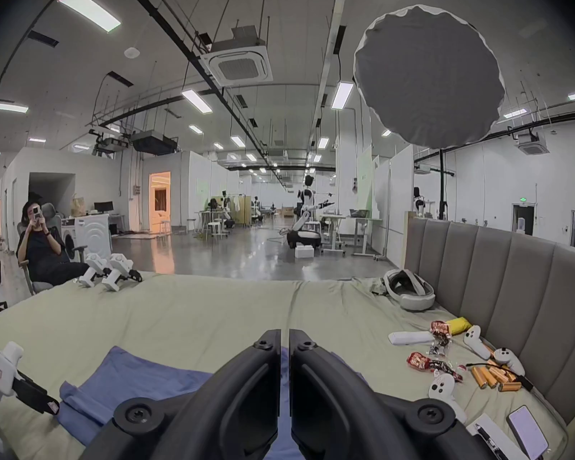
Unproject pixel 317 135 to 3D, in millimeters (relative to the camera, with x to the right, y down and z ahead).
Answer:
(1111, -3561, 7133)

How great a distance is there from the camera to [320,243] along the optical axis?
4.14m

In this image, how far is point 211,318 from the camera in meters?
0.62

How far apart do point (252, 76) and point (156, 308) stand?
12.638 ft

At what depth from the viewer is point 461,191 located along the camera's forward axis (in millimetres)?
6696

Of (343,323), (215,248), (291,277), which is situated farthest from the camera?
(215,248)

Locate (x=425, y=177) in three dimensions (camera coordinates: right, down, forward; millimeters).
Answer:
(6338, -2537, 7954)

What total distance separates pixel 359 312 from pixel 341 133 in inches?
244.90

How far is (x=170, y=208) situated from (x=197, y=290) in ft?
22.98

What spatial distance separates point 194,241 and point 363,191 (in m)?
4.29

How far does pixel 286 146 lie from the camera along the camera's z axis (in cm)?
779.0

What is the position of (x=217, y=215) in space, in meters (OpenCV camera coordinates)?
(-2.309, -0.502, 6.547)

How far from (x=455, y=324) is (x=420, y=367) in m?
0.25

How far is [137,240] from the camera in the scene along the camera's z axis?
5070 millimetres

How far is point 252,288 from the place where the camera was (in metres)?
0.91

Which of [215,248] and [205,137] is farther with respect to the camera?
[205,137]

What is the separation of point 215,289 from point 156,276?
1.401 ft

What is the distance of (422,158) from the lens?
784.0 cm

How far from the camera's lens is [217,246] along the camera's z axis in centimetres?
457.0

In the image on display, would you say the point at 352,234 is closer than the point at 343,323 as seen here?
No

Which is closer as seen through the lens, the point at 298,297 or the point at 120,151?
the point at 298,297

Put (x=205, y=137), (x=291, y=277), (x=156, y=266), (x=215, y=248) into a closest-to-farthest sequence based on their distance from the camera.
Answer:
(x=291, y=277)
(x=156, y=266)
(x=215, y=248)
(x=205, y=137)

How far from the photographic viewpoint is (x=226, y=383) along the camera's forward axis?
0.06 metres
